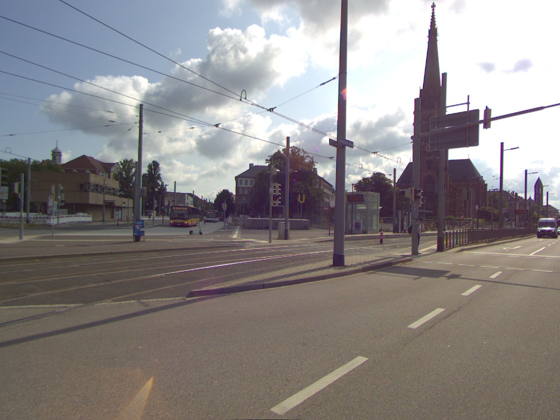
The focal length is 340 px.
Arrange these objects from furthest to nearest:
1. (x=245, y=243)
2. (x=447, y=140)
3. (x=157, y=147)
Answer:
(x=157, y=147)
(x=245, y=243)
(x=447, y=140)

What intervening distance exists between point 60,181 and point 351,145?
2214 inches

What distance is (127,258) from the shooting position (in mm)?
11471

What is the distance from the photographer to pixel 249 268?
33.4 ft

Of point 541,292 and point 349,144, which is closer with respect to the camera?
point 541,292

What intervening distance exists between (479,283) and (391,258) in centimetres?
395

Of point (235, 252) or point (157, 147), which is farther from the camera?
point (157, 147)

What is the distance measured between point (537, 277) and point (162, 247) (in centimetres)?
1308

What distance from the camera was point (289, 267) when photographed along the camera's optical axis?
35.0 ft

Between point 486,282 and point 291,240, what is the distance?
1426 cm

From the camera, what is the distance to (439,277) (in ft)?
29.4

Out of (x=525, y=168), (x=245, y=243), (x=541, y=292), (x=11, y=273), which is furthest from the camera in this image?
(x=525, y=168)

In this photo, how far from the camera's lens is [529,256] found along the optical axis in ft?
47.1

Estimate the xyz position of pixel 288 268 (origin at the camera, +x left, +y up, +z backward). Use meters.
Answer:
(-0.24, -1.51, -9.22)

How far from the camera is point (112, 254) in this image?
1238 centimetres

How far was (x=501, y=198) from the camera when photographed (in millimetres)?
34491

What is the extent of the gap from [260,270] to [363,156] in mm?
4937

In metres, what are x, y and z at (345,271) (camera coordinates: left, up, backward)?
(-1.77, -1.61, -9.37)

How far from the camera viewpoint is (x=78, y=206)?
188 feet

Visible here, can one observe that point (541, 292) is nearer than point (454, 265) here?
Yes

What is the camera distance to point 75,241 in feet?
55.2

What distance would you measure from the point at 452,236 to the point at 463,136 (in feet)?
19.6

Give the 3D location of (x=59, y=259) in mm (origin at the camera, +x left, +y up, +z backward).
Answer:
(7218, -1542, -11026)
